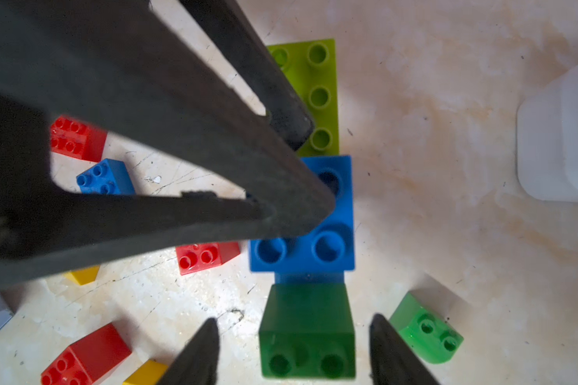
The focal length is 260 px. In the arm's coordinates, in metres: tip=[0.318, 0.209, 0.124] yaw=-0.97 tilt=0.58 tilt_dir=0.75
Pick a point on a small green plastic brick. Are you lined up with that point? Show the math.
Small green plastic brick: at (305, 333)
Where the gripper would land: (291, 336)
Gap right in the image ≈ 0.006 m
Gap up in the image ≈ 0.007 m
Image right, in the arm's axes = (cos(yaw), sin(yaw)) = (cos(-0.97), sin(-0.97)) = (0.565, -0.825)
Image up, in the arm's axes = (-sin(yaw), cos(yaw)) = (0.825, 0.565)
Move = gap right × image right + gap up × image up = 0.006 × (0.565, -0.825) + 0.007 × (0.825, 0.565) = (0.009, -0.001) m
Goal = tip + move = (0.318, 0.209) + (0.009, -0.001) = (0.327, 0.208) m
Length of the move = √(0.009² + (-0.001)²) = 0.009 m
Lined up (within 0.02 m)? 0.009 < 0.02, so yes
